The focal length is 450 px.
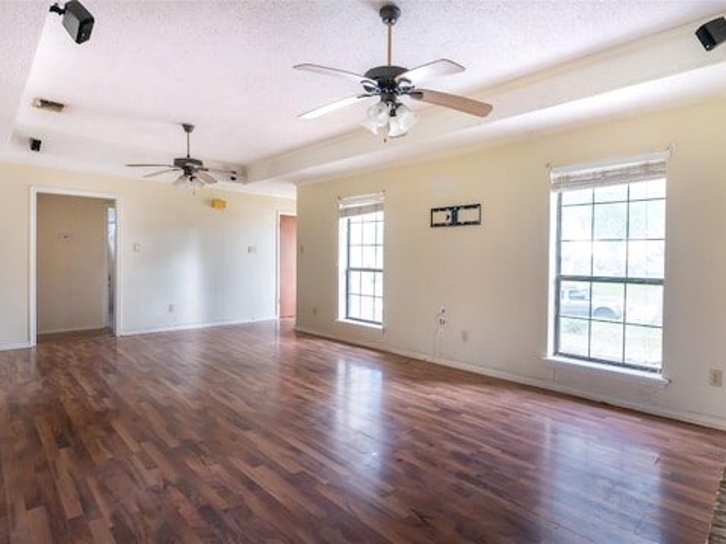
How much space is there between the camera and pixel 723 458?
2633 mm

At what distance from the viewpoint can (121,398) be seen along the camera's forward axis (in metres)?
3.82

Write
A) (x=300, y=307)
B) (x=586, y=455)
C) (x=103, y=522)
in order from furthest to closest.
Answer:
(x=300, y=307) > (x=586, y=455) > (x=103, y=522)

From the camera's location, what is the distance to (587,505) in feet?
7.09

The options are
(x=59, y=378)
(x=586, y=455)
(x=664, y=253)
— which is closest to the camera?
(x=586, y=455)

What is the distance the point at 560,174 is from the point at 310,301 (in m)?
4.14

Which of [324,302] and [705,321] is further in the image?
[324,302]

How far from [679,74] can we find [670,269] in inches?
54.7

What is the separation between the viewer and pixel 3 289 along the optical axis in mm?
5745

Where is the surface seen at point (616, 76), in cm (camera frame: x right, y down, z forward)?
(170, -131, 295)

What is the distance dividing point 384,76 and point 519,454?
7.75ft

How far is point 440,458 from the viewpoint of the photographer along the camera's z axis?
267cm

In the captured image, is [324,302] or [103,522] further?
[324,302]

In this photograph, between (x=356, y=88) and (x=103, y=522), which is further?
(x=356, y=88)

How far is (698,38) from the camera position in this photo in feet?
8.19

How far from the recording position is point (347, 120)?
14.9ft

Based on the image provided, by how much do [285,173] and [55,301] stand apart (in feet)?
14.1

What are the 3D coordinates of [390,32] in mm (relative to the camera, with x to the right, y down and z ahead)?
(167, -1415, 2638)

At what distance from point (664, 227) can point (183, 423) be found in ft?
12.7

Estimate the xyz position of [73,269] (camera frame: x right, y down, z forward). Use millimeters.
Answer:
(-4629, -37, 7320)

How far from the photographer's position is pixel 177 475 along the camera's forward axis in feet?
8.20

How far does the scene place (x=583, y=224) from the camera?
391 cm

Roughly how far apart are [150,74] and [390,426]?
10.3ft
